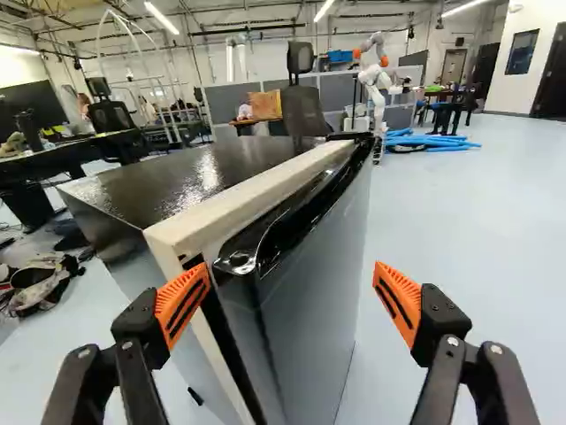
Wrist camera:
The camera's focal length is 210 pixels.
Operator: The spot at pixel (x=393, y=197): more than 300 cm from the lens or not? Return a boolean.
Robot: False
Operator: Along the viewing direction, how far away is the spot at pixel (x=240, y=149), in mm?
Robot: Approximately 464 mm
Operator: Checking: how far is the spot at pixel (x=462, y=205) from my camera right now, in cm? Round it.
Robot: Approximately 173 cm
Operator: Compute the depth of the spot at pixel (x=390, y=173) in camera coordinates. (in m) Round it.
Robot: Approximately 2.56 m
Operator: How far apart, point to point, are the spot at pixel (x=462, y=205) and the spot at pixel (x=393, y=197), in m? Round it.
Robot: Approximately 0.53 m
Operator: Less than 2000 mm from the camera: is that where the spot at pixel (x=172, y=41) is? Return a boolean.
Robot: False
